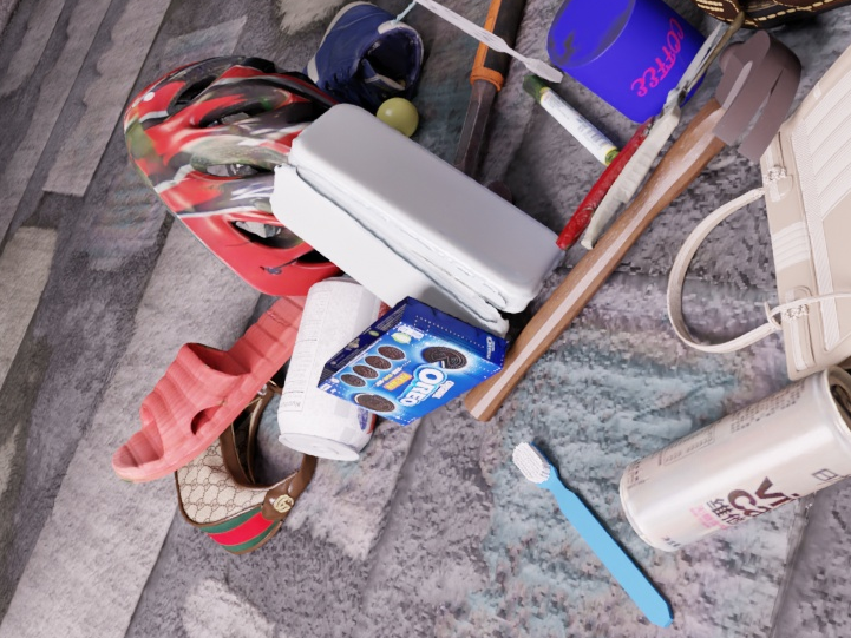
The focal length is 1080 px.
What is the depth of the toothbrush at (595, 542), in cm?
66.9
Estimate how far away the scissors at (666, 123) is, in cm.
71.7
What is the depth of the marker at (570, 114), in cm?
84.3
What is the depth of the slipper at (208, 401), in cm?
99.2
